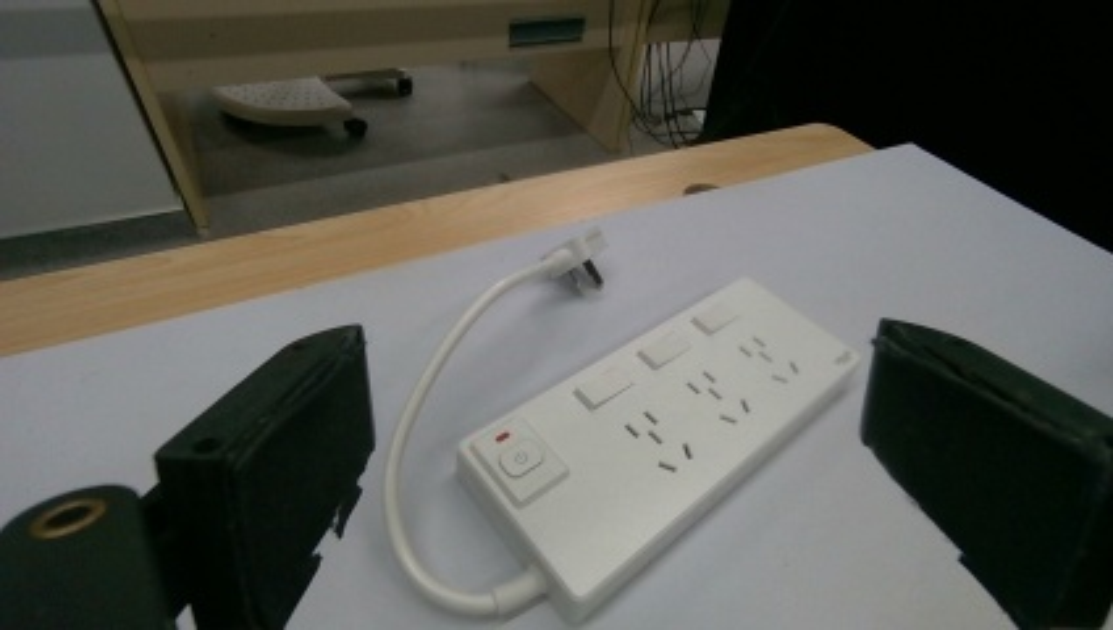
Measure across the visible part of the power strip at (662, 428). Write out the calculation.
True size ~ 8.6 cm
Edges: (605, 358), (717, 496)
Apparent size = sqrt((717 - 605)**2 + (496 - 358)**2) = 178 px
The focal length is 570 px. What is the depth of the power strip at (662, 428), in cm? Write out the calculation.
Depth = focal length * true size / apparent size = 570 * 8.6 / 178 = 27.5 cm
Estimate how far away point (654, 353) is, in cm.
30.0
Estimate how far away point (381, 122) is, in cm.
183.8
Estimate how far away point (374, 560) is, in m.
0.237
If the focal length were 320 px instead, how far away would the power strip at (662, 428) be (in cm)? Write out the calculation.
Depth = focal length * true size / apparent size = 320 * 8.6 / 178 = 15.5 cm
